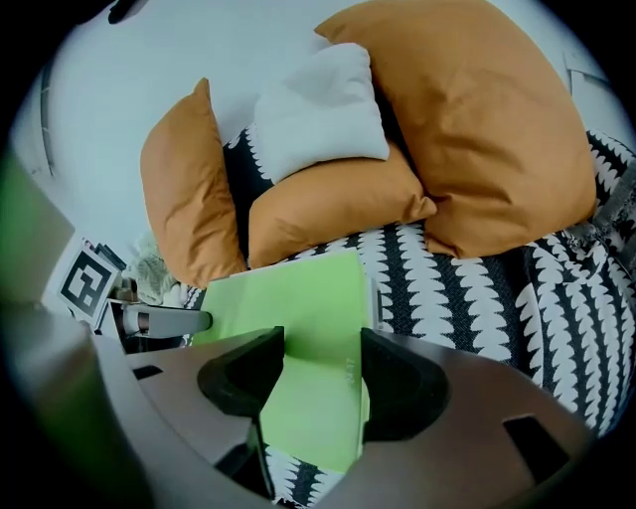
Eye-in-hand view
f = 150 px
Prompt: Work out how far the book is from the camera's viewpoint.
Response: In camera coordinates, the book has a depth of 11.2 centimetres.

